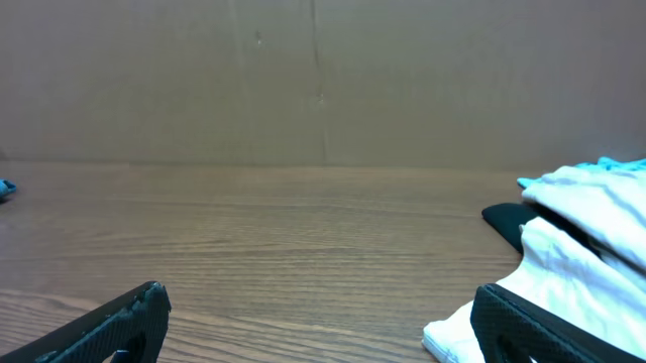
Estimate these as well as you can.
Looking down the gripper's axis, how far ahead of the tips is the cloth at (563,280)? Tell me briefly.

The cloth at (563,280): 16.6 cm.

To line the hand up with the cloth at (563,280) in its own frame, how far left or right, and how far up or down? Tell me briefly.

You'd move 22.6 cm right and 14.0 cm down.

